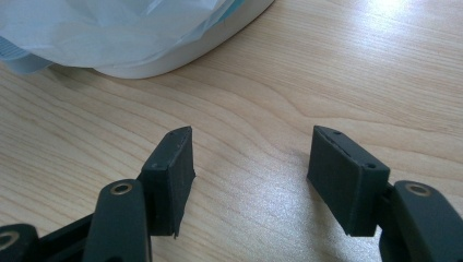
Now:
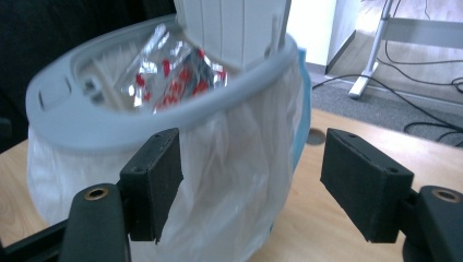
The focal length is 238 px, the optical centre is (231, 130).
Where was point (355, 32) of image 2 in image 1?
out of view
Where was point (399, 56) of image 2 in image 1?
out of view
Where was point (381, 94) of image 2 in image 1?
out of view
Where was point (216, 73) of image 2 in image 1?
out of view
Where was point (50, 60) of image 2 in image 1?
out of view
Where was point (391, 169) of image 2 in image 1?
on the gripper
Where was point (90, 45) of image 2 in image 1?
out of view
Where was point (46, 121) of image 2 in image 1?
out of view
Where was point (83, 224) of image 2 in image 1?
on the gripper
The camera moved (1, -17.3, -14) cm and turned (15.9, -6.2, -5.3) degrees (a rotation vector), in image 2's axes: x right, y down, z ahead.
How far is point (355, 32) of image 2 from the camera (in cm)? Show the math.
Same point in image 1: out of view, so can't triangulate
Estimated depth: about 222.1 cm
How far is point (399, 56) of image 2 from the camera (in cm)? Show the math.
Same point in image 1: out of view, so can't triangulate
Estimated depth: about 187.1 cm
